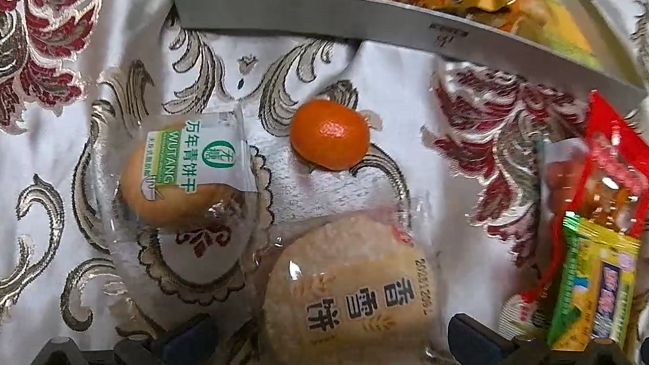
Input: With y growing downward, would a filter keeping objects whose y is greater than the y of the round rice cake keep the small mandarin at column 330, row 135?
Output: no
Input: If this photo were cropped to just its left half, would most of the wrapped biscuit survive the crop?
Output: yes
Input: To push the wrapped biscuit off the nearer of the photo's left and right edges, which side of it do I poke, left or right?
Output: right
